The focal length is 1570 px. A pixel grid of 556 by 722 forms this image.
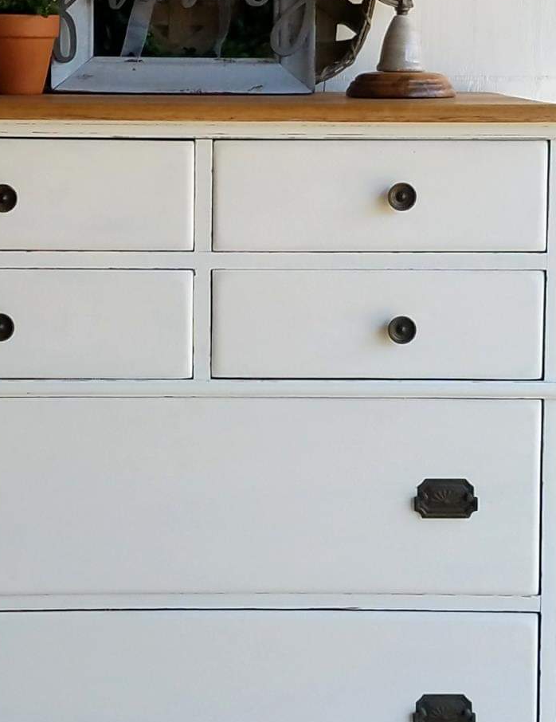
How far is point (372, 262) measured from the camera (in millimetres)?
1953

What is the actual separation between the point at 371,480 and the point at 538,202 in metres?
0.40

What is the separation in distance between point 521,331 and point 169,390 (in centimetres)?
44

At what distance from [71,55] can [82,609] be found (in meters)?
0.86

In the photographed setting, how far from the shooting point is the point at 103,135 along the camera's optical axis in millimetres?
1922

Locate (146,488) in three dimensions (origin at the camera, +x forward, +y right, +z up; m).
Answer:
(1.95, -0.16, -0.16)

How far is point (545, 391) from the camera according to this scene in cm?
197

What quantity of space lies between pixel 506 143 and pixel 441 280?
18 cm

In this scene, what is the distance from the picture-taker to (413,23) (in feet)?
7.77

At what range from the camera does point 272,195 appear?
76.4 inches

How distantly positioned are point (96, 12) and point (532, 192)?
0.77 m

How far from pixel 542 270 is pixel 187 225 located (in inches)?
17.4

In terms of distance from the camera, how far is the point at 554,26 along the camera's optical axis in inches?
96.9

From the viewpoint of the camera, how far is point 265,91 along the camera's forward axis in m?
2.35

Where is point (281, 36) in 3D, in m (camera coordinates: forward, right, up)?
(2.36, 0.00, 0.48)

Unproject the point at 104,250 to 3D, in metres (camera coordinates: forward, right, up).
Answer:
(1.93, -0.21, 0.13)

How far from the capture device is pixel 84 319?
6.33 ft

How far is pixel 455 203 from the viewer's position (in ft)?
6.42
